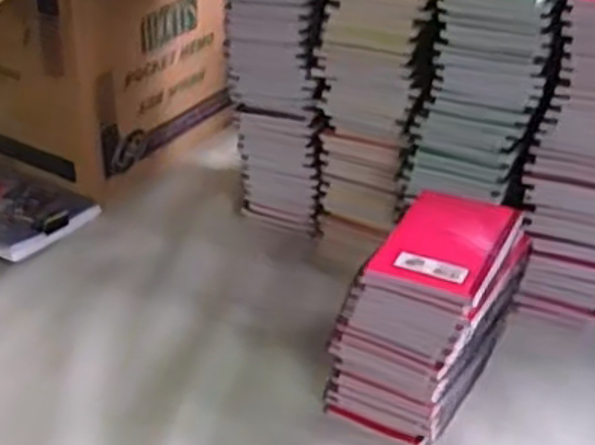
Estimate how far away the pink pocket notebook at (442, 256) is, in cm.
66.7
